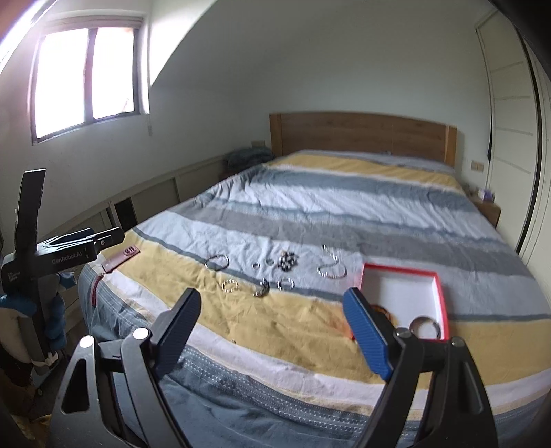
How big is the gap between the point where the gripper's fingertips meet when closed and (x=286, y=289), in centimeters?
37.3

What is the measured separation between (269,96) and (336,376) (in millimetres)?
2315

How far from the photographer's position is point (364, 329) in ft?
0.292

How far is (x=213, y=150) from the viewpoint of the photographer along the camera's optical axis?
196.2 centimetres

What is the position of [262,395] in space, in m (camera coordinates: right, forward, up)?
(-0.017, 0.254, -0.253)

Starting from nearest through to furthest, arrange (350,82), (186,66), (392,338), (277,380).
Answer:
(392,338) < (277,380) < (186,66) < (350,82)

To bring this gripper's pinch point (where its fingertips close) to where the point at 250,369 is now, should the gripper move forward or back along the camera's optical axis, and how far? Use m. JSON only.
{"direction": "forward", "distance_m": 0.179}

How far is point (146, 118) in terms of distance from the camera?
1203mm

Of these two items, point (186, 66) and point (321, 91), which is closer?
point (186, 66)

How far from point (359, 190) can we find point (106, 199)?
1.607 m

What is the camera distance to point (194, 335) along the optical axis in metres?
0.374

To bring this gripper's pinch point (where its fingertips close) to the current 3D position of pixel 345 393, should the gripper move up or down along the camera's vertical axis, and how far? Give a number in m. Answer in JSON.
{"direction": "down", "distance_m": 0.222}

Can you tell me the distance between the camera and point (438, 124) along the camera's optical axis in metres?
1.268

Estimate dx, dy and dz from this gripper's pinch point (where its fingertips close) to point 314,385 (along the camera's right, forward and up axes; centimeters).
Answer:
(6.7, 14.3, -21.4)

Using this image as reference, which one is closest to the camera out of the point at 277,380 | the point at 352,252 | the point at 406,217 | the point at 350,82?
the point at 277,380

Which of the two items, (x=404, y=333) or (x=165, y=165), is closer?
(x=404, y=333)

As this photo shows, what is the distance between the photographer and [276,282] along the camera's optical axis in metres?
0.513

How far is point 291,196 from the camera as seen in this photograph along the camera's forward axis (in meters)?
1.048

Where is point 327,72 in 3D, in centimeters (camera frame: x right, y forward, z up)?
(51.8, 154.8, 151.3)

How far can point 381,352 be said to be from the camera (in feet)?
0.229

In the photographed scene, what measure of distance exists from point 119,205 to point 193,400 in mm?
1431

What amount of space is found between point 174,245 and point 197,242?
83 mm

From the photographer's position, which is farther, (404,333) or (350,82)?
(350,82)

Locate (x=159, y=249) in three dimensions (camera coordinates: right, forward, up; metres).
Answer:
(-0.389, 0.647, -0.062)

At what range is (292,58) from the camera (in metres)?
1.595

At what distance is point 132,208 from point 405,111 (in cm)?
243.2

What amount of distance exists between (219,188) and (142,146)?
2.504 ft
